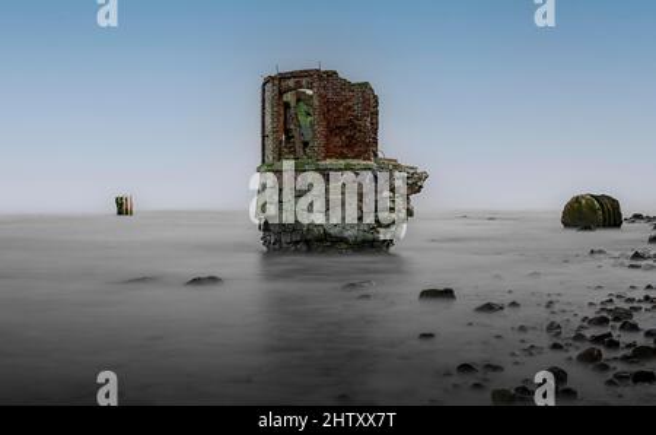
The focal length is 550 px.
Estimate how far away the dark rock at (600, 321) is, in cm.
702.3
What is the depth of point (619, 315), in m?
7.40
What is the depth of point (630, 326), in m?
6.66
